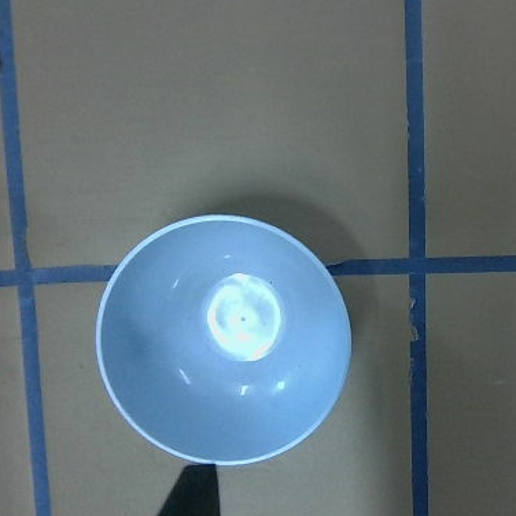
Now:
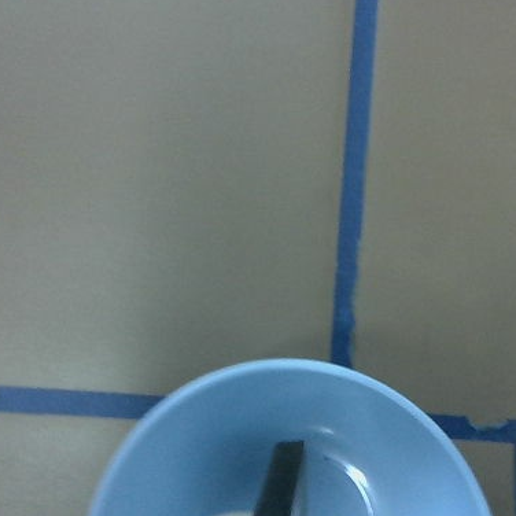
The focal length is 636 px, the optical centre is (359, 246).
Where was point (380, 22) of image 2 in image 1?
out of view
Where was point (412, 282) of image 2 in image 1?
out of view
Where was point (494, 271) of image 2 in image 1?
out of view
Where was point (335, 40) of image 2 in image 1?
out of view
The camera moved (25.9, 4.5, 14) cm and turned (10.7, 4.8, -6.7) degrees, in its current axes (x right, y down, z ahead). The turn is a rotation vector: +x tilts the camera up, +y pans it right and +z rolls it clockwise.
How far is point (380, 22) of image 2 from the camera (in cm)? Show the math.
Match in image 1: out of view, so can't triangulate
Estimated depth ≈ 26.9 cm
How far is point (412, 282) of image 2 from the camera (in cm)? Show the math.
Match in image 1: out of view, so can't triangulate
Estimated depth ≈ 26.4 cm
